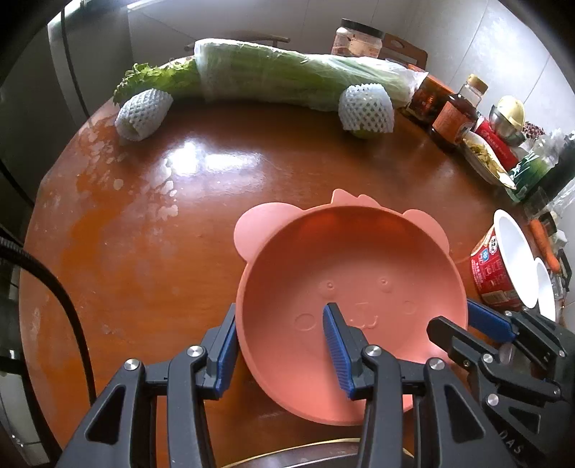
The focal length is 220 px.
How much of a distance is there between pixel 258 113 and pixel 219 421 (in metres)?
0.29

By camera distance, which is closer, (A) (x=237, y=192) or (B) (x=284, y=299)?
(B) (x=284, y=299)

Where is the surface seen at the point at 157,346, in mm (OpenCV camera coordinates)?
(-79, 59, 110)

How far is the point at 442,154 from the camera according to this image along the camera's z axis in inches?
10.18

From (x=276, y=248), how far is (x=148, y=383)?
0.10 meters

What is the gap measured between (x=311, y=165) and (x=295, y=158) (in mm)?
16

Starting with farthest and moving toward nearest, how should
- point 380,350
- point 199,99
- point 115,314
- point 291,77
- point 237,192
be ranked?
point 199,99 > point 291,77 > point 237,192 > point 115,314 > point 380,350

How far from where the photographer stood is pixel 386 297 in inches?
5.55

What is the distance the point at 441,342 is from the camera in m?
0.10

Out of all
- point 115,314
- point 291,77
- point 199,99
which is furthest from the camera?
point 199,99

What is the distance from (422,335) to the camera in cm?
12.4

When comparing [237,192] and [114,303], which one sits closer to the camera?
[114,303]

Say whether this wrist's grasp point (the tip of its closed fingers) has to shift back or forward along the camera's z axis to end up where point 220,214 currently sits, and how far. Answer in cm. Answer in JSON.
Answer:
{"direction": "forward", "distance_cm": 2.5}

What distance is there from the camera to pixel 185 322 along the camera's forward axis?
4.75 inches

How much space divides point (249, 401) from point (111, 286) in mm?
121

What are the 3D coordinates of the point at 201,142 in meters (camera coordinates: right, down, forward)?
(-0.083, -0.108, 0.187)

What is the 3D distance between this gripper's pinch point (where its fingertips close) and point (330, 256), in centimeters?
4.8

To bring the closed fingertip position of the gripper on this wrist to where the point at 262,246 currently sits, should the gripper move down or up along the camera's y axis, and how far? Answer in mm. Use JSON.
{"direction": "up", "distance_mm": 37}

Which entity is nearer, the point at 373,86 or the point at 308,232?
the point at 308,232

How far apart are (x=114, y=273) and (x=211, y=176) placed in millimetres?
110

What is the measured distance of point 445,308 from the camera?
0.416 ft

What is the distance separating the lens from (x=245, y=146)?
0.19m

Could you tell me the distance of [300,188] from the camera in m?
0.18

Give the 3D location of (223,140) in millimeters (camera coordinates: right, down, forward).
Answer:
(-61, -109, 191)

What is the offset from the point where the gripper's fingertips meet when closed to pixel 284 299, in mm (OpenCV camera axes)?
(0, -6, 1)

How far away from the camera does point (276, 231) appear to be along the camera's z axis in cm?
12.7

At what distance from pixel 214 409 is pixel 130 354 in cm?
6.3
